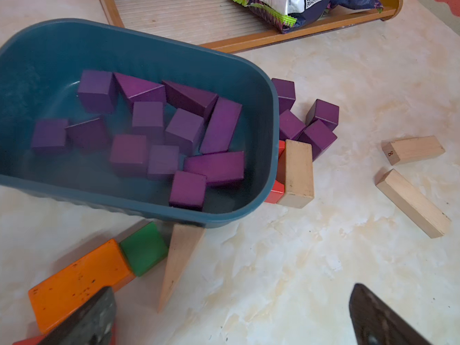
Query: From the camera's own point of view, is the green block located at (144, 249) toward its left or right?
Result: left
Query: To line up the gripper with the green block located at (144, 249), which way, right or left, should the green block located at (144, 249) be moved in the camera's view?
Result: right
